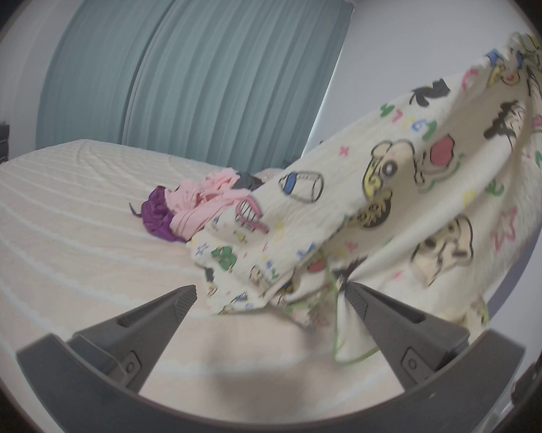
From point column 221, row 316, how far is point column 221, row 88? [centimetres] about 158.8 centimetres
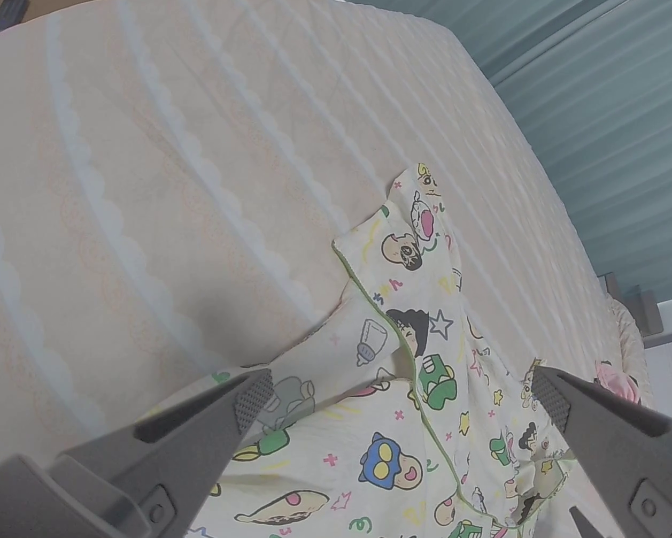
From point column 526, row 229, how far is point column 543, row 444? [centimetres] about 43.5 centimetres
